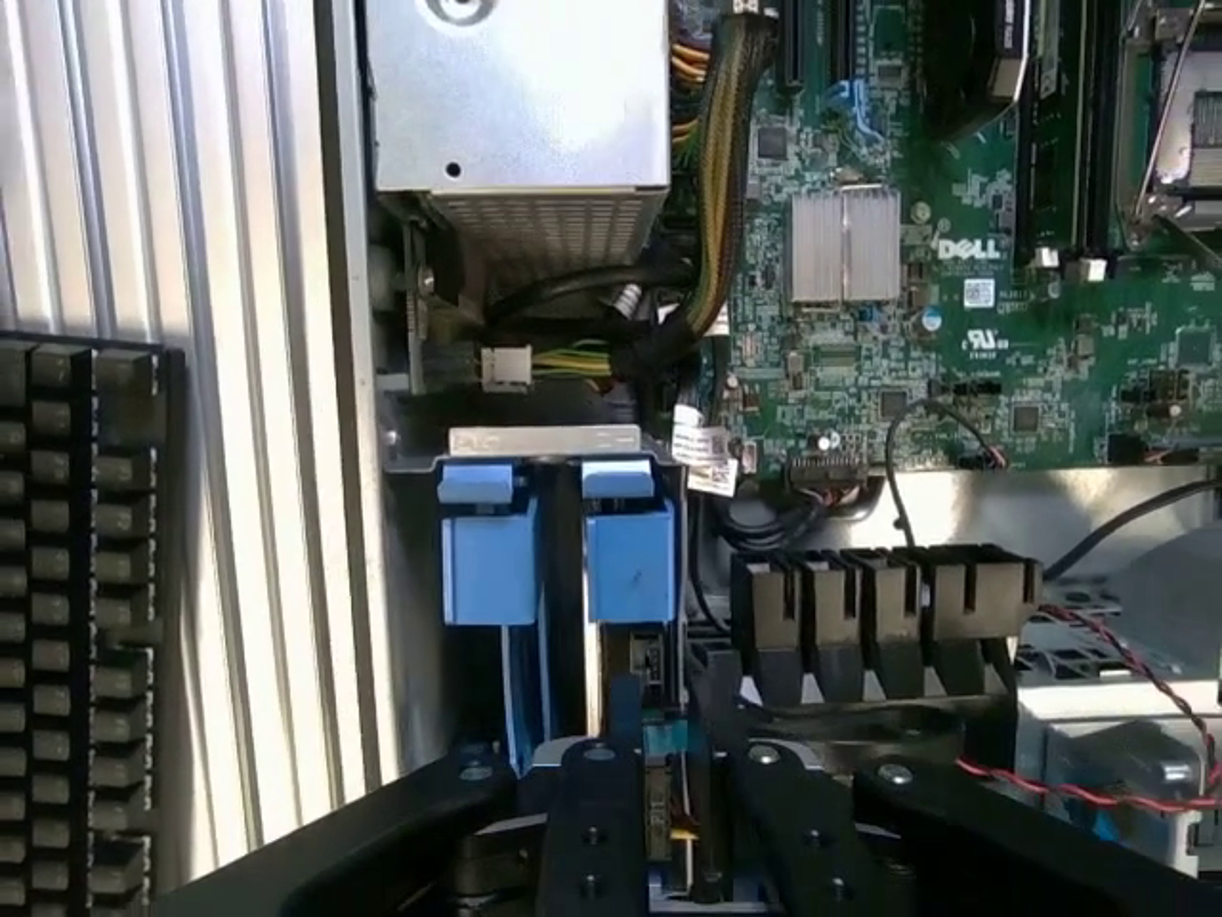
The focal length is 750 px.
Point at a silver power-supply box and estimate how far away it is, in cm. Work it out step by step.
Position in the image: (524, 109)
Endpoints: (375, 145), (669, 145)
Apparent size = 669 - 375 = 294 px
Physical size: about 6.2 cm
Distance from the camera = focal length * physical size / apparent size = 750 * 6.2 / 294 = 15.8 cm
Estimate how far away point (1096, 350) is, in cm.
31.9
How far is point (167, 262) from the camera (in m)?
0.32
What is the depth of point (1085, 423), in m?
0.32
